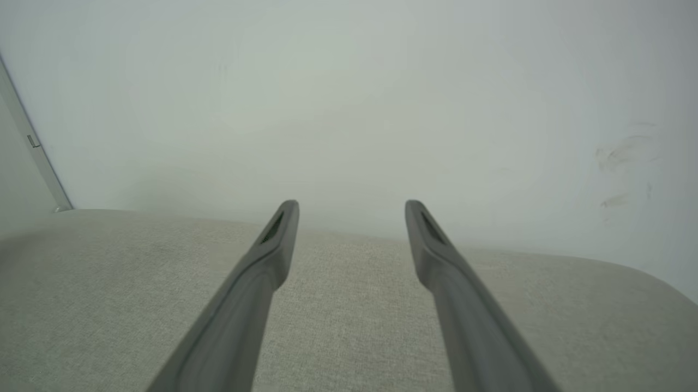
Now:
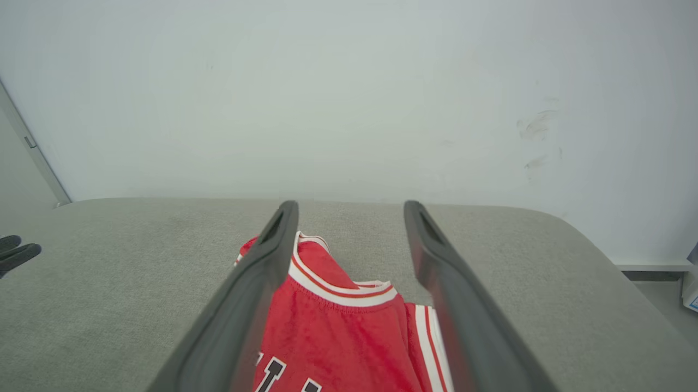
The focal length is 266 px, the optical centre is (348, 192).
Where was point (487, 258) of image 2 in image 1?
[589, 352]
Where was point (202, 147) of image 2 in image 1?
[209, 158]
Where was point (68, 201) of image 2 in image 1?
[70, 207]
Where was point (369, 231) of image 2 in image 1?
[409, 289]
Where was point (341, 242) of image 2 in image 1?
[369, 305]
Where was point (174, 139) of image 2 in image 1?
[180, 147]
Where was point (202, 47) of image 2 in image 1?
[216, 44]
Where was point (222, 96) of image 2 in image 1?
[235, 101]
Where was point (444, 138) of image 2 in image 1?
[500, 164]
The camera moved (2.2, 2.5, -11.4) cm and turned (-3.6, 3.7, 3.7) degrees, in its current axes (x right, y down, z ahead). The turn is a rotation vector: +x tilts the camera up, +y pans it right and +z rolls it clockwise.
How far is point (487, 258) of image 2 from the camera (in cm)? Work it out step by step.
In image 1: (589, 352)
Lens distortion: too large to triangulate
Depth: about 36.7 cm
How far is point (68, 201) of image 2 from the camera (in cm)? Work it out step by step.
In image 1: (70, 207)
Lens distortion: too large to triangulate
Depth: about 85.6 cm
